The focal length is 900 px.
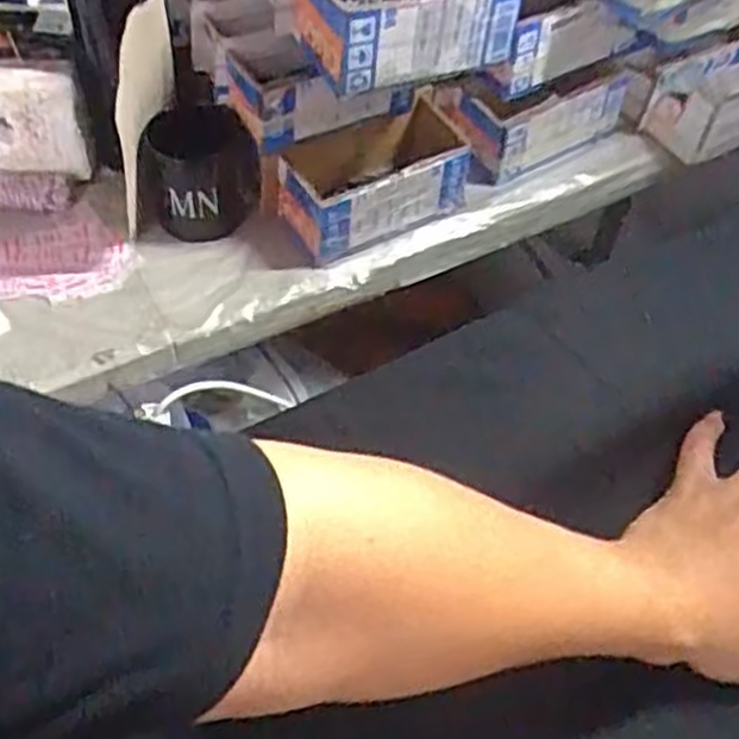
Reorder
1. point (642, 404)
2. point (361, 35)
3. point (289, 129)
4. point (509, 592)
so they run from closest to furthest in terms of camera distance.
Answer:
point (509, 592) < point (642, 404) < point (361, 35) < point (289, 129)

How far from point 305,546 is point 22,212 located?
67.4 centimetres

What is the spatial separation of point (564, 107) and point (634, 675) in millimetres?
570

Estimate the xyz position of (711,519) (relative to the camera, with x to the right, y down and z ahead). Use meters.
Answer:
(0.174, 0.076, 0.478)

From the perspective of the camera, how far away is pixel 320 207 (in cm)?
76.0

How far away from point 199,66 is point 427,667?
640 mm

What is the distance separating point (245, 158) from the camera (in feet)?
2.587

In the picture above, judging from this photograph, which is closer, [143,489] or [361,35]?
[143,489]

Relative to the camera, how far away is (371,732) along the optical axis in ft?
1.432

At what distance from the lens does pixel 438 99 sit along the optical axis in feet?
2.785

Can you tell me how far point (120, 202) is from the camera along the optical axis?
873mm

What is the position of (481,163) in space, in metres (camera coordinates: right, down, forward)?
(0.111, -0.207, 0.895)

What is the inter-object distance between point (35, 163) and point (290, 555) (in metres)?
0.699

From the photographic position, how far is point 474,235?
0.870m

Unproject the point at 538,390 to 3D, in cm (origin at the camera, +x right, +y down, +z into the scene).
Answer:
(10.6, 1.3, 57.7)

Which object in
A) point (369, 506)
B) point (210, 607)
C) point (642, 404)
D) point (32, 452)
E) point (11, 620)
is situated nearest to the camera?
point (11, 620)

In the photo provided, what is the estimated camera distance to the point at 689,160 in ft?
3.000

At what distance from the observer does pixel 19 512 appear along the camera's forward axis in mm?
213

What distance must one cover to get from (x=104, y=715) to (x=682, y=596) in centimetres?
29.7

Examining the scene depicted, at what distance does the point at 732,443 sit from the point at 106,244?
57.0 centimetres

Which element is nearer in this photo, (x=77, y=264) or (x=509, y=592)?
(x=509, y=592)

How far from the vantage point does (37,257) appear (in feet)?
2.737

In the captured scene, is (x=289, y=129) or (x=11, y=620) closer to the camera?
(x=11, y=620)
